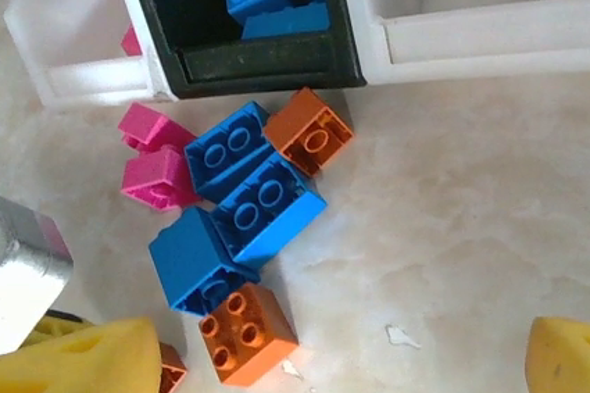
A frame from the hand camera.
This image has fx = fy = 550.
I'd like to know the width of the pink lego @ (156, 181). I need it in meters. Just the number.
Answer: 0.037
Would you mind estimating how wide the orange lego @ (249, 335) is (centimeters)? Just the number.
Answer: 3.6
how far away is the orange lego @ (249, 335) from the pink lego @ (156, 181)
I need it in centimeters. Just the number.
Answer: 9.9
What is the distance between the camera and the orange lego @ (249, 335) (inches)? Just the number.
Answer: 9.1
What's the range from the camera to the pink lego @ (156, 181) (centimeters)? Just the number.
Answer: 28.4
